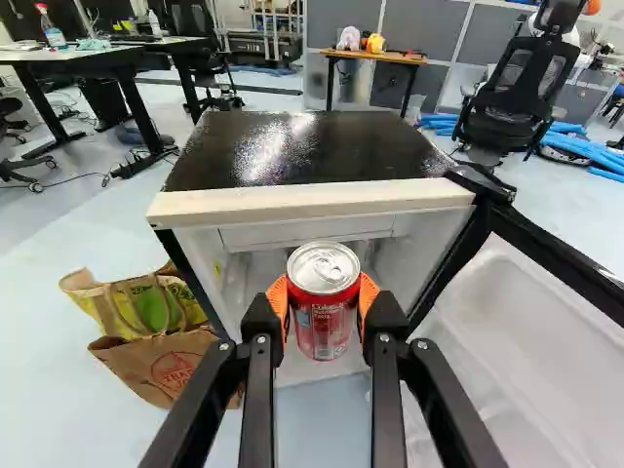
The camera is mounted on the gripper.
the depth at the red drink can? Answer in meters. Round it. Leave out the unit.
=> 0.19
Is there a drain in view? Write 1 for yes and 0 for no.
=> 0
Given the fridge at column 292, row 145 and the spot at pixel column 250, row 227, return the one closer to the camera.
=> spot at pixel column 250, row 227
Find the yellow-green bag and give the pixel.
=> column 137, row 304
